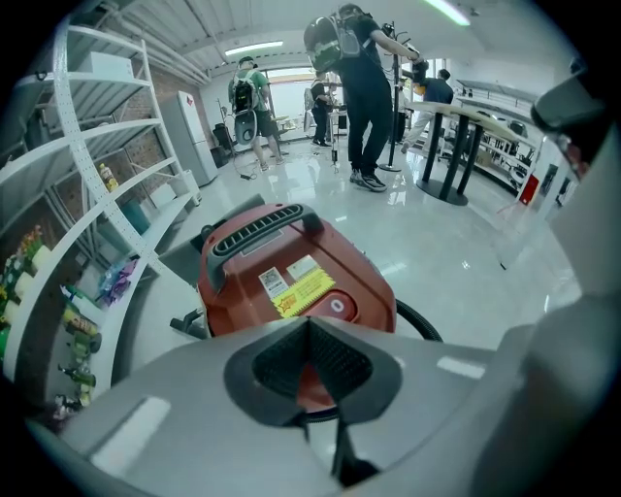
How far is point (x=378, y=140) from me, looking through this camera?
Answer: about 94.2 centimeters
Next: depth of point (x=328, y=177) minus depth of point (x=431, y=216).
Answer: about 60.6 centimeters
Point (x=400, y=213) closer than 200 centimeters to the lens?
Answer: yes
How far into the scene is the yellow label located at (x=303, y=292), counting from the camera?
Answer: about 13.6 centimeters
Compare the depth of point (x=253, y=316) and point (x=241, y=167); which is closer to the camera?
Answer: point (x=253, y=316)
What is the true 3D distance from point (x=378, y=140) to the yellow label located at (x=303, y=292)?
Answer: about 131.7 centimeters
What's the depth of point (x=275, y=250) in this frame?
Answer: about 16.6 centimeters
